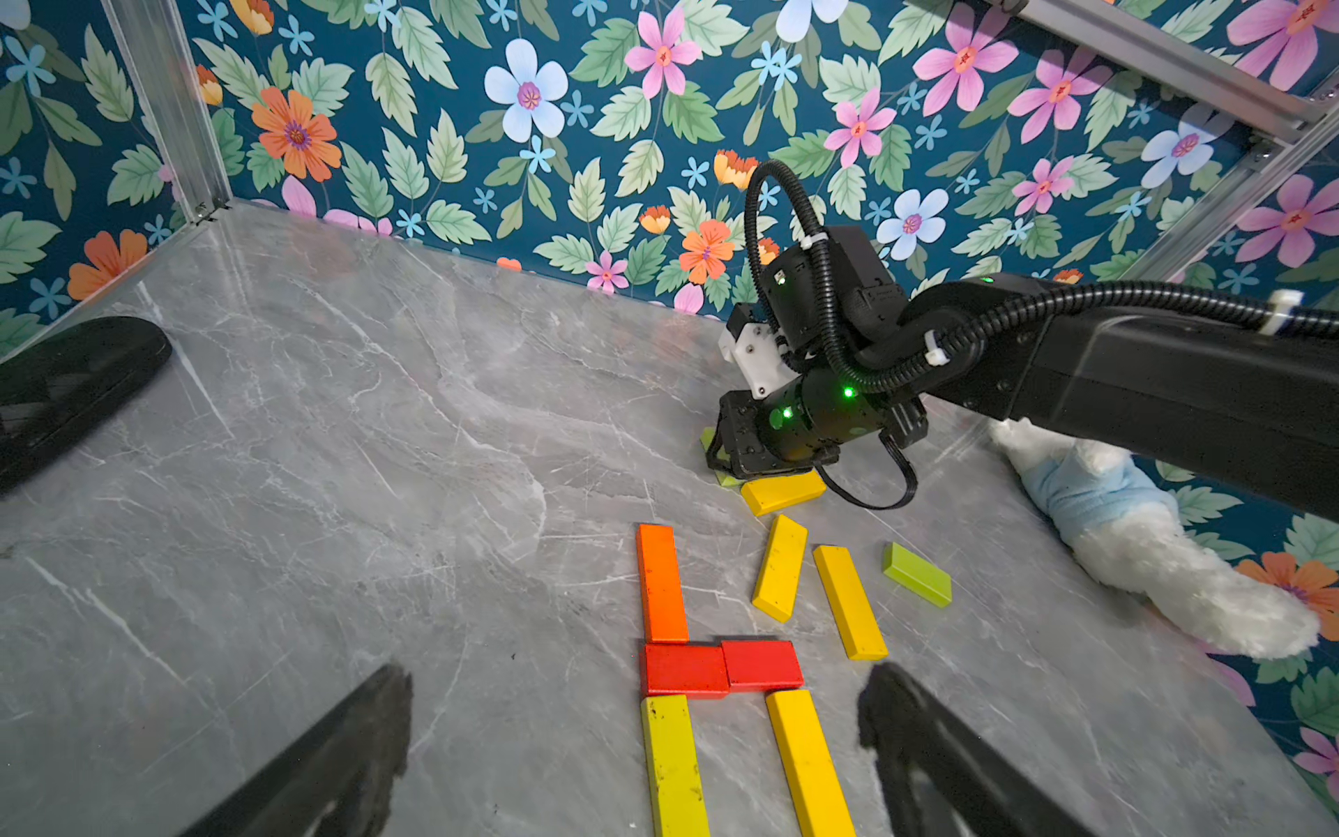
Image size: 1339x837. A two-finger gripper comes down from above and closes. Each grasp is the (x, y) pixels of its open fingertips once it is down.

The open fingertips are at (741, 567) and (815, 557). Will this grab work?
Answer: No

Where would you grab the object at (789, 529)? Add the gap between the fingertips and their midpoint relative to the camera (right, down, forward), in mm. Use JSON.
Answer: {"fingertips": [[751, 550], [805, 582]], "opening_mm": 53, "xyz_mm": [116, 121, 415]}

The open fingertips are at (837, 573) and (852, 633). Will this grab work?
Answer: No

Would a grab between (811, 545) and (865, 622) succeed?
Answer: No

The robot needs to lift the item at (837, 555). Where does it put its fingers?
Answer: [[802, 580], [870, 585]]

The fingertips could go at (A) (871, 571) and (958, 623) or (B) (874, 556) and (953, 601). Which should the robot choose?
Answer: B

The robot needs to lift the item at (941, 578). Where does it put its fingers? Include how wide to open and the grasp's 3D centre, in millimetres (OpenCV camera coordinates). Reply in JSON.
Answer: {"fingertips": [[908, 610], [917, 548]], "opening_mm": 78, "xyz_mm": [258, 142, 453]}

